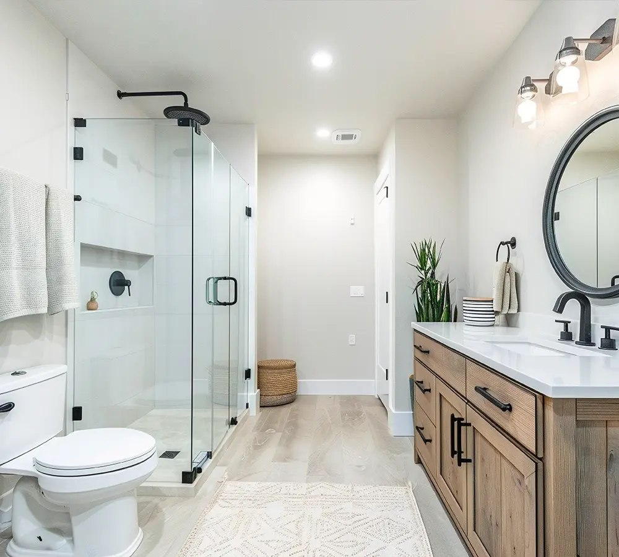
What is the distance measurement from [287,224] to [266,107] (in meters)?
1.44

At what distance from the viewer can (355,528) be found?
6.66 feet

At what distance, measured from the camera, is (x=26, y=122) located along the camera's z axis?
2.20 m

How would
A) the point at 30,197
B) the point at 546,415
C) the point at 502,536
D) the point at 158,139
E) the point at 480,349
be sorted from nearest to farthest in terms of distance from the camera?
the point at 546,415 < the point at 502,536 < the point at 480,349 < the point at 30,197 < the point at 158,139

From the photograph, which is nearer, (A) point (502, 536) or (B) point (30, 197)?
(A) point (502, 536)

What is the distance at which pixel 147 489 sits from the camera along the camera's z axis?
2.33m

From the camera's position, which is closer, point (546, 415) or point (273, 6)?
point (546, 415)

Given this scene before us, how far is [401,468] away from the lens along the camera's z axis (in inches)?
106

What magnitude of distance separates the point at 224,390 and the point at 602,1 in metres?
2.84

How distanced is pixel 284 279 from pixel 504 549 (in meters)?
3.43

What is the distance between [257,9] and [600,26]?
1.47 m

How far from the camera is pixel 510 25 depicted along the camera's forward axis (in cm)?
231

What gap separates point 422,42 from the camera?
247 cm

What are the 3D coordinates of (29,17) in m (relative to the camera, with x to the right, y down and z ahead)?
(-1.35, -1.26, 2.19)

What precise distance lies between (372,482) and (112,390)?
155 centimetres

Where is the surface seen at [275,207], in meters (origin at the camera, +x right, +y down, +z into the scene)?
(-0.34, -0.72, 4.62)

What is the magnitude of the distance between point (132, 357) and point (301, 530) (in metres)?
1.32

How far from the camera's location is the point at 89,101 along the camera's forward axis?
2727 millimetres

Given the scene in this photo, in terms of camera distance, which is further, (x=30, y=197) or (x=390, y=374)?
(x=390, y=374)

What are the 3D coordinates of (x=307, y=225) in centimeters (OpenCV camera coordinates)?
(-2, -54, 462)

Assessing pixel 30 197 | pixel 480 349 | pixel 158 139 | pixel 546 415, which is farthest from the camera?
pixel 158 139

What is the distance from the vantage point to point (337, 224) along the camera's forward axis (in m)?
4.63

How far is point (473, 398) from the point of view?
1677 mm
